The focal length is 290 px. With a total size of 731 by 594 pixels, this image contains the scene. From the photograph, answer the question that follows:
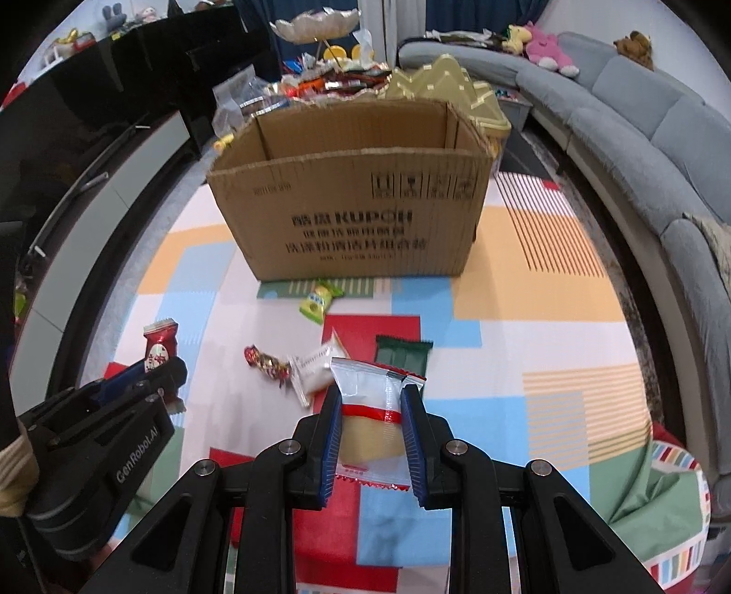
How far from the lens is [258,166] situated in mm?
191

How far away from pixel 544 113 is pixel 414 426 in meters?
1.697

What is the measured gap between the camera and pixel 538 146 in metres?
1.253

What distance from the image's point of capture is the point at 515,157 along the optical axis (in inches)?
18.09

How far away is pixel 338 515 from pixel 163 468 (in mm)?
197

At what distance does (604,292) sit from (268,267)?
42.5 cm

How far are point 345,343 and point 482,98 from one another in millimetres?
390

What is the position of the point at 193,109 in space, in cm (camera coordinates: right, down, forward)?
(-109.9, -122.2, 128.8)

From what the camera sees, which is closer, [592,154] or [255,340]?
[255,340]

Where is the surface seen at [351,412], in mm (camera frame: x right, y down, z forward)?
(-6, 47, 109)

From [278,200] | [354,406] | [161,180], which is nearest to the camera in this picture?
[354,406]

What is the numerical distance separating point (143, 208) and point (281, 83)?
1.192 meters

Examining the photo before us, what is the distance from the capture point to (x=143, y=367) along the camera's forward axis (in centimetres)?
14.2

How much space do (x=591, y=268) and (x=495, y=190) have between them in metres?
0.190

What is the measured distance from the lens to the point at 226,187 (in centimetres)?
20.5

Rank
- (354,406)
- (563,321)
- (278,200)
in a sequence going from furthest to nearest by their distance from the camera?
(563,321)
(278,200)
(354,406)

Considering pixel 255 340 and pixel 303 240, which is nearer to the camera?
pixel 303 240

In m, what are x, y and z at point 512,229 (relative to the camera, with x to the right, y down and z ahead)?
(0.200, -0.095, 0.348)

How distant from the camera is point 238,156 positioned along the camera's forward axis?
0.249m

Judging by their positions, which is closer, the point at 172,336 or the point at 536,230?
the point at 172,336

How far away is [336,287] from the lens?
0.304m

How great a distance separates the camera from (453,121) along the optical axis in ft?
0.860

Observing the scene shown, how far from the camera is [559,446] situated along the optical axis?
197 millimetres
